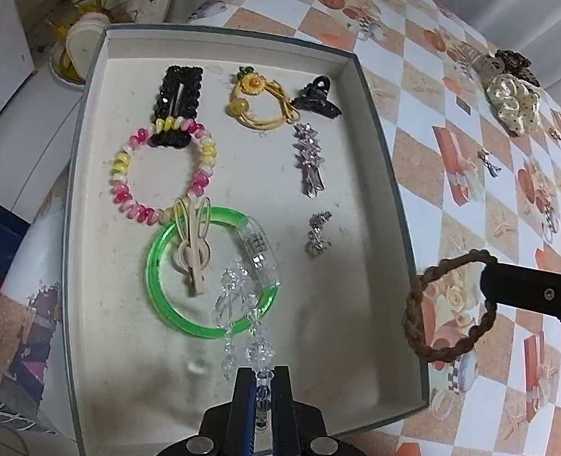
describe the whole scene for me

A shallow pale box with a grey rim holds hair clips, a beaded bracelet, a green ring and some clear beads. It sits on a patterned tablecloth, with scrunchies off to the upper right. A black gripper reaches in from the bottom, and a brown braided band hangs by a dark bar at the right edge.

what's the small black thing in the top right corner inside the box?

a black hair claw clip

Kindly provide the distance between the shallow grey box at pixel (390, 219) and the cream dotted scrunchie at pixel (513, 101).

353 mm

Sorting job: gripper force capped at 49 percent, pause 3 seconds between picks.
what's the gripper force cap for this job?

49 percent

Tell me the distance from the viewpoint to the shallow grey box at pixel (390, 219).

242 mm

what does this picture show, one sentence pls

Hair accessories and jewellery laid out in an open box on a patterned table, seen from above with a gripper in view.

